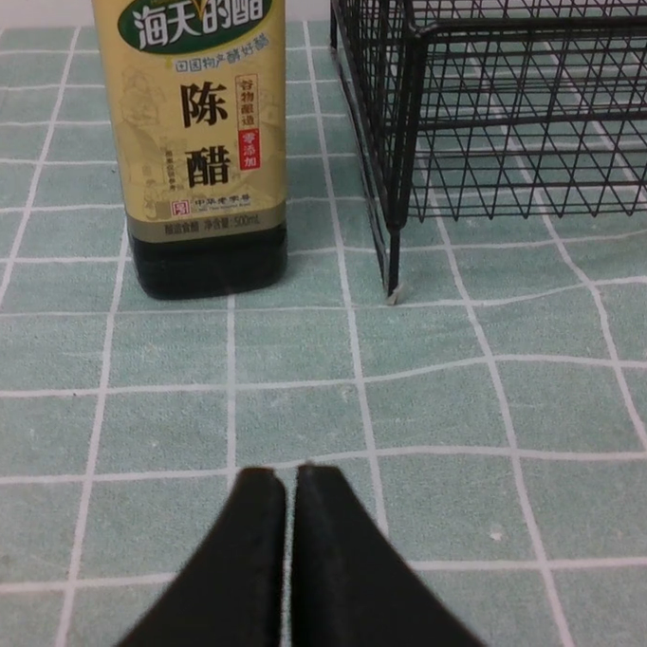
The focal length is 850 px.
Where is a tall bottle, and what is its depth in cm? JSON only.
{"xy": [202, 135], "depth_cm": 31.7}
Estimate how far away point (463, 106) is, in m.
0.475
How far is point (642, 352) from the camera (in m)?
0.338
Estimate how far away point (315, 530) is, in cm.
9.8
